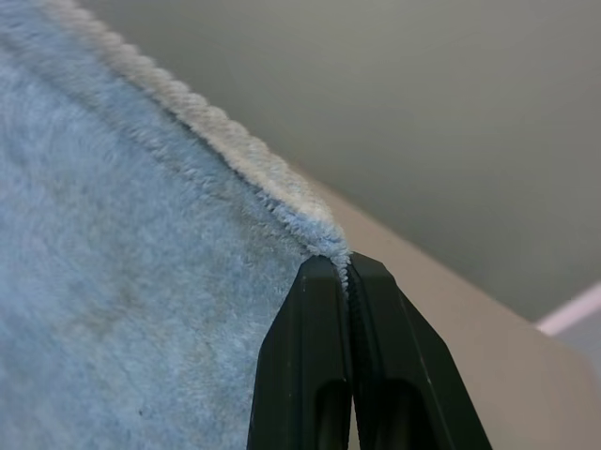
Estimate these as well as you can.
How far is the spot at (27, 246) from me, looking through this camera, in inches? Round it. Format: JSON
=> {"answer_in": 5}
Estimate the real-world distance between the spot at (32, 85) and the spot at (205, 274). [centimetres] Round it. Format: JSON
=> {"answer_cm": 7}
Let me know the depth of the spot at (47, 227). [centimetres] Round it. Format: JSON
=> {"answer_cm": 13}
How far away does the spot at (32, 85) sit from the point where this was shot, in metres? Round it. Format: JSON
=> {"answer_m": 0.11}
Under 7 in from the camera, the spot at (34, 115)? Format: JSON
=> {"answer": true}
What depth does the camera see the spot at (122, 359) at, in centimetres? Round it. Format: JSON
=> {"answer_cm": 12}
